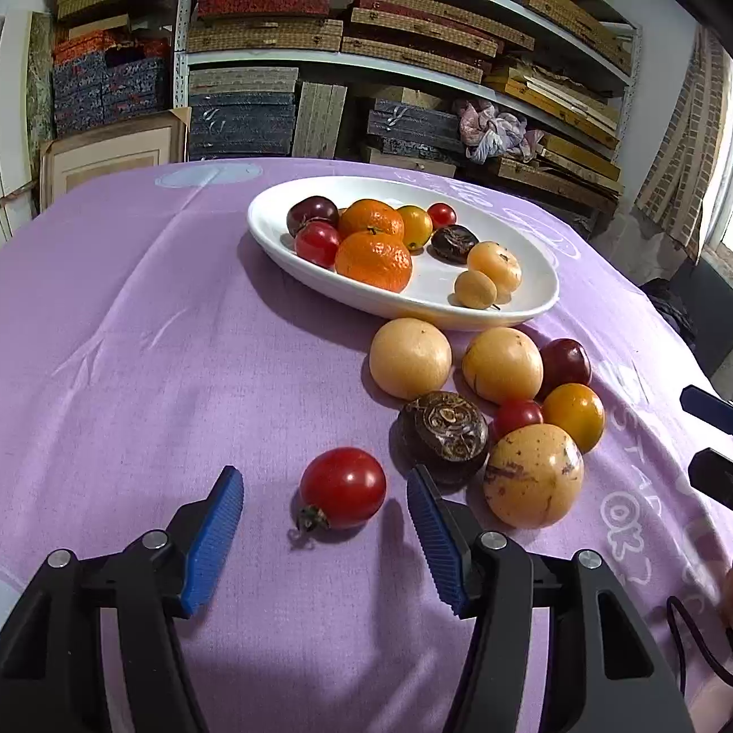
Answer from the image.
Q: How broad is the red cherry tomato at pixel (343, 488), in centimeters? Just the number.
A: 3
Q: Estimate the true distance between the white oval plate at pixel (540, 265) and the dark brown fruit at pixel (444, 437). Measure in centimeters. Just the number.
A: 22
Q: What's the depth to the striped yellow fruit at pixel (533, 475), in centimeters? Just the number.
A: 11
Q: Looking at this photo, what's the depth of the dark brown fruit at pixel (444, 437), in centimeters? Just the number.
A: 13
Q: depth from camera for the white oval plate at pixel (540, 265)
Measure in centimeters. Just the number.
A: 25
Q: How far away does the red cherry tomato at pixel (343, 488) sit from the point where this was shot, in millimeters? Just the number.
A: 109
